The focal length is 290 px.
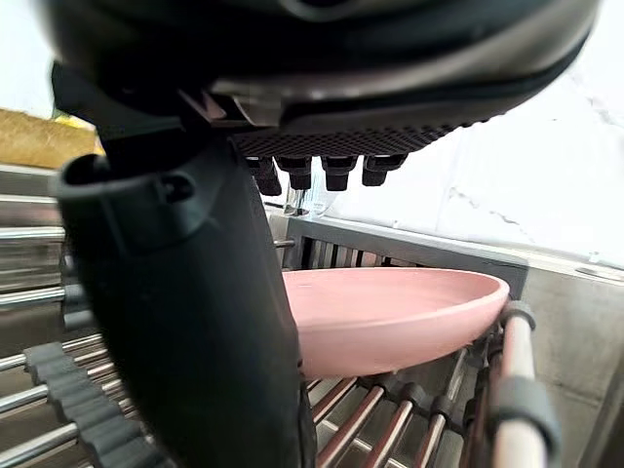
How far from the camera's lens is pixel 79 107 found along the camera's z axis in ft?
0.156

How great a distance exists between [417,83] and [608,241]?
0.367 meters

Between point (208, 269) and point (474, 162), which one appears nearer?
point (208, 269)

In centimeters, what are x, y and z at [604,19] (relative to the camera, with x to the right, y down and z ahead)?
(29.2, -22.4, 29.0)

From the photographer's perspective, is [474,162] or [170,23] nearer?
[170,23]

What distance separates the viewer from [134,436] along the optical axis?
0.329 ft

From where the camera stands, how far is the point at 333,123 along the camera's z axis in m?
0.061

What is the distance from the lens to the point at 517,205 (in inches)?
13.22

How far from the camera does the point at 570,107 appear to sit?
308 millimetres

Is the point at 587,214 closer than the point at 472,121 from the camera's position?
No

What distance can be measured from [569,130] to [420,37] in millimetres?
376

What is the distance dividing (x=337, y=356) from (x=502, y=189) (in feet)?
1.122

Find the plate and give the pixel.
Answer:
(392, 318)

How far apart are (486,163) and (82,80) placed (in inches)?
15.40

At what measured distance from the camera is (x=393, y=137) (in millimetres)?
74

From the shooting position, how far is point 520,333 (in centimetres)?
9.7

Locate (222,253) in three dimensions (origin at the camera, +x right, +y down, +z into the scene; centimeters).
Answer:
(-1.6, 0.3, 4.9)

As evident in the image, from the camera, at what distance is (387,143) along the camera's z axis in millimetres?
78
